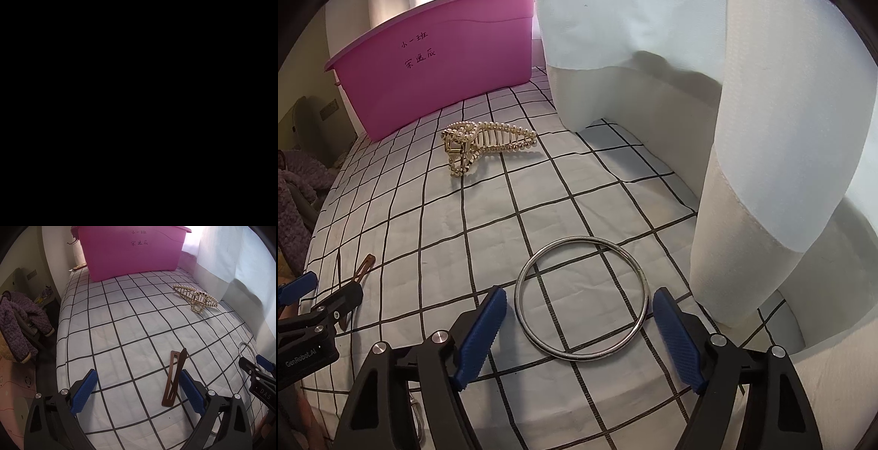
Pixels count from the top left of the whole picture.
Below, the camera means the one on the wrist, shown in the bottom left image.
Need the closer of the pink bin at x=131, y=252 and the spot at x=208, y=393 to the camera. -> Looks like the spot at x=208, y=393.
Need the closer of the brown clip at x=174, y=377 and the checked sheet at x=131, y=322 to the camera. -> Looks like the brown clip.
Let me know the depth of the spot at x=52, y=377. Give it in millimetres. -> The camera is 601 millimetres from the spot at x=52, y=377.
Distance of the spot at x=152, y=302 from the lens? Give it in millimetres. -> Estimated at 191 millimetres.
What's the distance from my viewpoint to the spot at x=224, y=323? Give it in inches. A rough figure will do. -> Roughly 7 inches.
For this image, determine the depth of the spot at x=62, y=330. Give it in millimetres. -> 152 millimetres or so.
